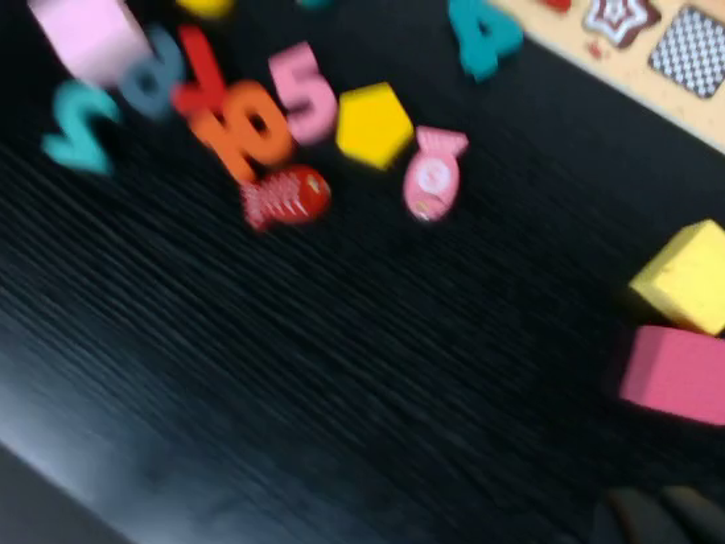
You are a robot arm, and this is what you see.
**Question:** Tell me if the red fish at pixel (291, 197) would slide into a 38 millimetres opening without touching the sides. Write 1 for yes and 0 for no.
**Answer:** 1

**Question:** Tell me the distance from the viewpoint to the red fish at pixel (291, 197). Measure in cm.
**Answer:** 37.2 centimetres

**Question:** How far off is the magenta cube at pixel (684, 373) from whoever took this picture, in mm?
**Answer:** 351 millimetres

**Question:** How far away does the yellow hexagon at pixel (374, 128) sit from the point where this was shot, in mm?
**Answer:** 370 millimetres

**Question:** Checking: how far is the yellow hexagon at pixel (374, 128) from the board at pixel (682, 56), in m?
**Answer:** 0.142 metres

